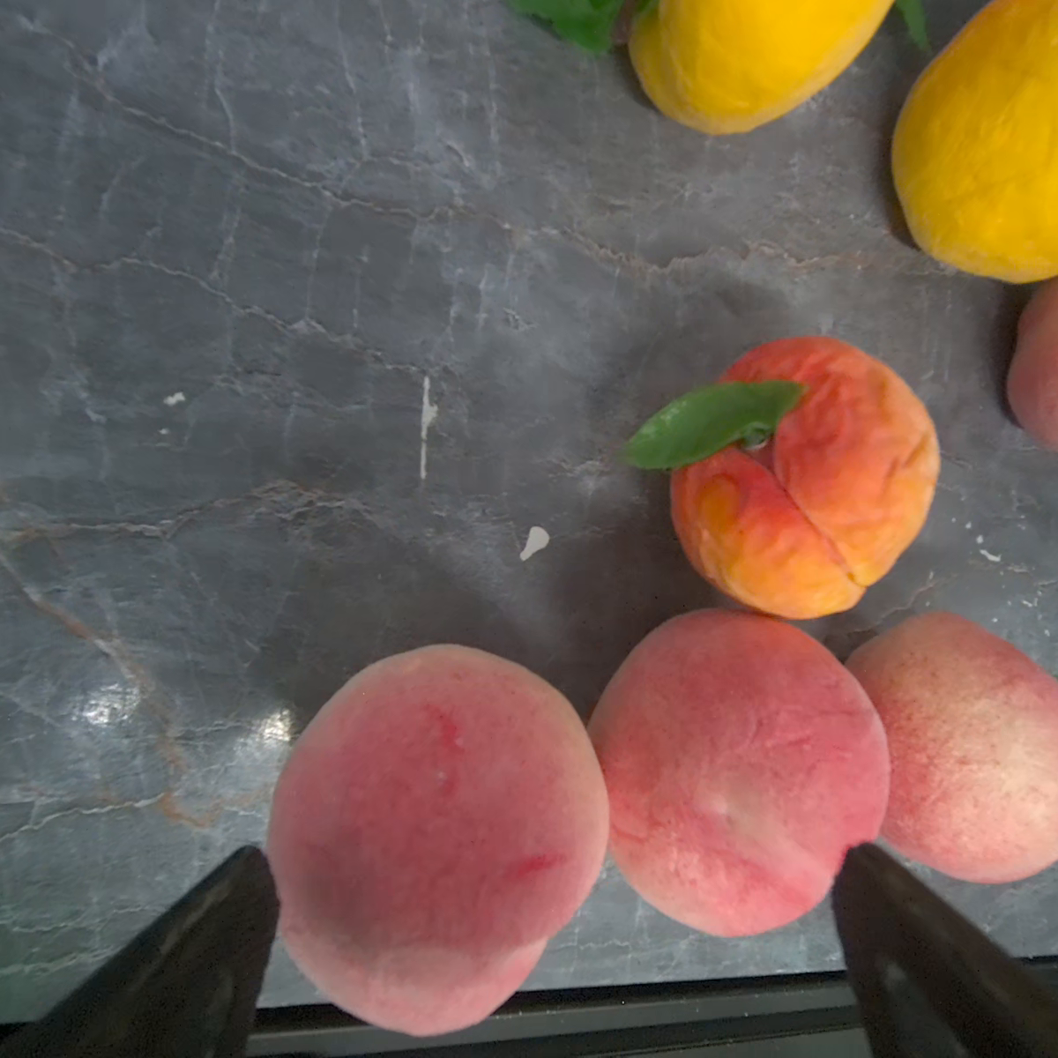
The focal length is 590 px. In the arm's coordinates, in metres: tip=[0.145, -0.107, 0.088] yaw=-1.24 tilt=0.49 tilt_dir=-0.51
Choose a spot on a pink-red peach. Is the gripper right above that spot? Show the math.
Pink-red peach: pixel (443, 809)
Where the gripper would land: (523, 818)
Gap right in the image ≈ -0.014 m
Gap up in the image ≈ 0.004 m
Image right, in the arm's axes = (cos(yaw), sin(yaw)) = (cos(-1.24), sin(-1.24)) = (0.325, -0.946)
Image up, in the arm's axes = (-sin(yaw), cos(yaw)) = (0.946, 0.325)
Move = gap right · image right + gap up · image up = -0.014 · (0.325, -0.946) + 0.004 · (0.946, 0.325) = (-0.001, 0.015) m
New position = tip + move = (0.145, -0.107) + (-0.001, 0.015) = (0.144, -0.092) m
Distance to move = √((-0.001)² + 0.015²) = 0.015 m
Lined up (within 0.02 m)? 0.015 < 0.02, so yes
